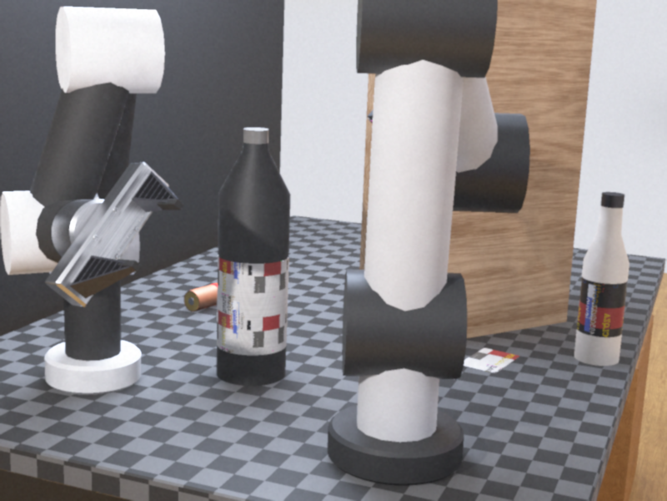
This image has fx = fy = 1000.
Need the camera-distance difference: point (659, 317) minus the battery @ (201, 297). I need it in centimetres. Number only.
301

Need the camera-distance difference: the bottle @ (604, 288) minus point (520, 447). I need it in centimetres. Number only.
25

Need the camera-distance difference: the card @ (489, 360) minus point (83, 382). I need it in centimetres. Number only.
18

